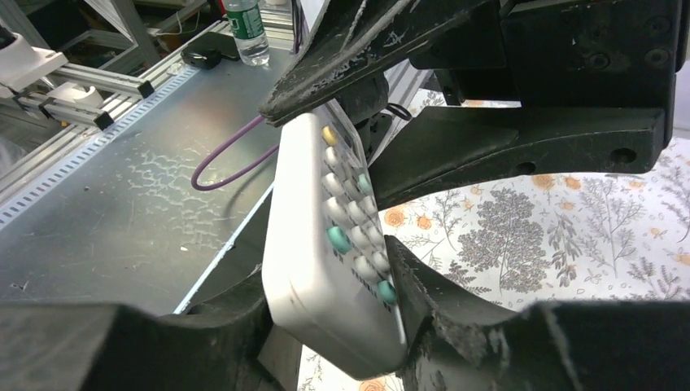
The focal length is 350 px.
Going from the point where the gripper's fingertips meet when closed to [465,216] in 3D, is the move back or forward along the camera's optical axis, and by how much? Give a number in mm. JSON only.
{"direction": "forward", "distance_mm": 316}

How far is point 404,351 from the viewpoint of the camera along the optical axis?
0.089m

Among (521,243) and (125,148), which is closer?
(521,243)

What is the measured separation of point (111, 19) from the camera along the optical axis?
202.0 cm

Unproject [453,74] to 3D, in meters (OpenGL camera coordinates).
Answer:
(0.051, 0.061, -0.170)

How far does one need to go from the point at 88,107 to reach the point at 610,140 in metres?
0.833

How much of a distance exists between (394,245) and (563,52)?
91 millimetres

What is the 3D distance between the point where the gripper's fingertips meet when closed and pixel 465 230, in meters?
0.339

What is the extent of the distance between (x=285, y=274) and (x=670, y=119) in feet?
0.455

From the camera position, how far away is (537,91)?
0.463ft

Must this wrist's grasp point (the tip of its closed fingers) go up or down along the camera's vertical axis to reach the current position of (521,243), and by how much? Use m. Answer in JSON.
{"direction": "down", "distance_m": 0.036}

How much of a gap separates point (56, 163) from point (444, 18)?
0.728 metres

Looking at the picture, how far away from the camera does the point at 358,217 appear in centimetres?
10.4

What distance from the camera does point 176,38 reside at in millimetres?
2286

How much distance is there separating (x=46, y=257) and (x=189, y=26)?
2.392m

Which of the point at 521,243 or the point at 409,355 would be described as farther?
the point at 521,243

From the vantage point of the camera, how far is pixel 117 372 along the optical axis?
0.032 m

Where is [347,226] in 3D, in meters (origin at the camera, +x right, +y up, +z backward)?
(0.000, -0.007, -0.095)

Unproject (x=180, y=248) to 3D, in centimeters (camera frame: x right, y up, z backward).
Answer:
(-22.3, -6.5, -46.6)

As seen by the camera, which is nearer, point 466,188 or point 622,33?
point 622,33

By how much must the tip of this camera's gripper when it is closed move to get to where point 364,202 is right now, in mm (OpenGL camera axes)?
(7, 17, 28)

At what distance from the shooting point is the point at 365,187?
13.0 cm

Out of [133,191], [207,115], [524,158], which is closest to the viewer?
[524,158]

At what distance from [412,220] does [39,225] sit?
543 mm

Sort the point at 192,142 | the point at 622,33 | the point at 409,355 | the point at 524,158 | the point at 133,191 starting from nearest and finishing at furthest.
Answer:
1. the point at 409,355
2. the point at 622,33
3. the point at 524,158
4. the point at 133,191
5. the point at 192,142

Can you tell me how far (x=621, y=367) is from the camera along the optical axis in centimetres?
3.0

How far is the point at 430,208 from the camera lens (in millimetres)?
479
